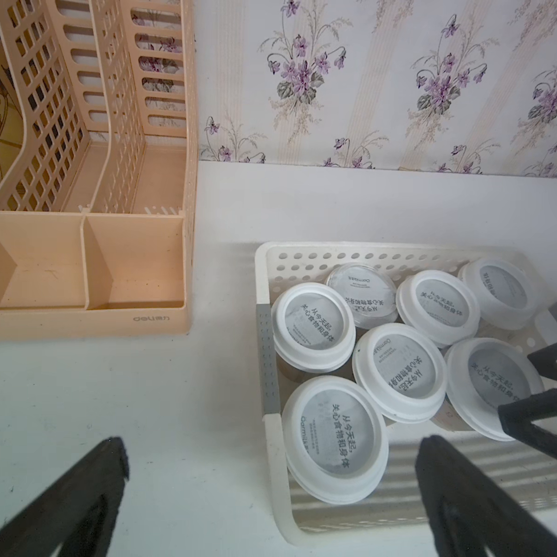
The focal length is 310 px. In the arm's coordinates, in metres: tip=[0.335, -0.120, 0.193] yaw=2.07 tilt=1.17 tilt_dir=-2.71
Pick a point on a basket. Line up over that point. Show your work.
Basket: pixel (70, 260)
Spot straight below the gripper: (239, 512)
Error right in the picture ≈ -0.174 m
Error up in the picture ≈ 0.179 m
Picture right, in the arm's axes = (cos(yaw), sin(yaw)) = (cos(2.07), sin(2.07)) = (-0.479, 0.878)
Picture up, in the arm's axes = (-sin(yaw), cos(yaw)) = (-0.878, -0.479)
Move = error right × picture right + error up × picture up = -0.174 × (-0.479, 0.878) + 0.179 × (-0.878, -0.479) = (-0.074, -0.239) m
Goal = tip + move = (0.335, -0.120) + (-0.074, -0.239) = (0.261, -0.359) m
Length of the move = √((-0.074)² + (-0.239)²) = 0.250 m
Lined up already (within 0.02 m)? 0.250 ≥ 0.02, so no
